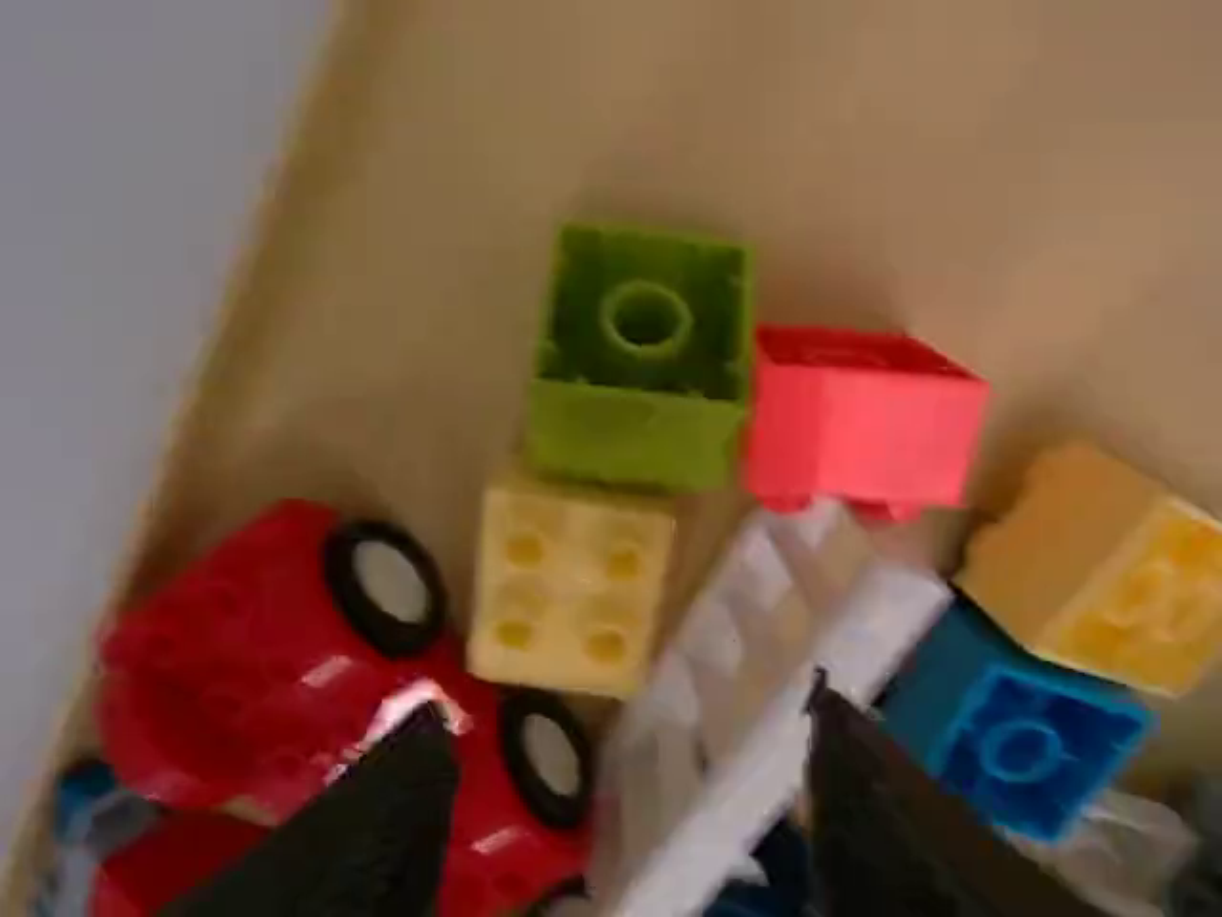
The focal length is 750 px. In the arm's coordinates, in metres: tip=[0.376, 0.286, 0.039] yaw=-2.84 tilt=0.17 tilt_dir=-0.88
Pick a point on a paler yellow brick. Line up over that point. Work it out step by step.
Paler yellow brick: pixel (573, 583)
Going straight down, the gripper lands at: (644, 603)
Error right in the picture ≈ -0.013 m
Error up in the picture ≈ 0.003 m
Picture right, in the arm's axes = (cos(yaw), sin(yaw)) = (cos(-2.84), sin(-2.84)) = (-0.955, -0.297)
Picture up, in the arm's axes = (-sin(yaw), cos(yaw)) = (0.297, -0.955)
Move = error right · picture right + error up · picture up = -0.013 · (-0.955, -0.297) + 0.003 · (0.297, -0.955) = (0.013, 0.001) m
Goal = tip + move = (0.376, 0.286) + (0.013, 0.001) = (0.389, 0.287) m
Distance to move = √(0.013² + 0.001²) = 0.013 m
Already lined up (within 0.02 m)? 0.013 < 0.02, so yes
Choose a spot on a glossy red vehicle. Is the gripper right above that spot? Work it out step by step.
Glossy red vehicle: pixel (421, 688)
Going straight down, the gripper lands at: (644, 603)
Error right in the picture ≈ -0.040 m
Error up in the picture ≈ -0.017 m
Picture right, in the arm's axes = (cos(yaw), sin(yaw)) = (cos(-2.84), sin(-2.84)) = (-0.955, -0.297)
Picture up, in the arm's axes = (-sin(yaw), cos(yaw)) = (0.297, -0.955)
Move = error right · picture right + error up · picture up = -0.040 · (-0.955, -0.297) + (-0.017) · (0.297, -0.955) = (0.033, 0.028) m
Goal = tip + move = (0.376, 0.286) + (0.033, 0.028) = (0.409, 0.314) m
Distance to move = √(0.033² + 0.028²) = 0.043 m
Lined up (within 0.02 m)? 0.043 ≥ 0.02, so no
